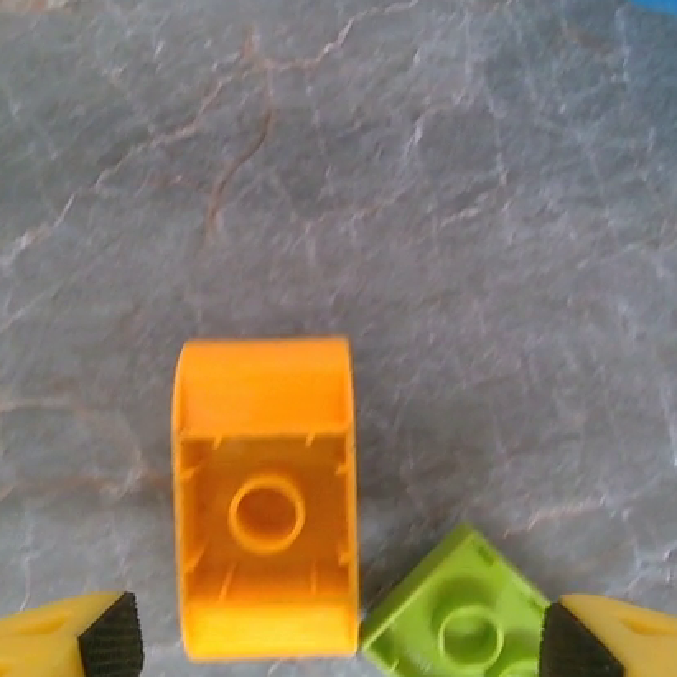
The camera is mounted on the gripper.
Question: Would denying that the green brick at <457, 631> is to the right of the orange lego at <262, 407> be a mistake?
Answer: yes

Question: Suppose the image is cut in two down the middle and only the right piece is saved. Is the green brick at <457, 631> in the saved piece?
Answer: yes

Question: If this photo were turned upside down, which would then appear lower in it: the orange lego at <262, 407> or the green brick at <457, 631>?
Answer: the orange lego

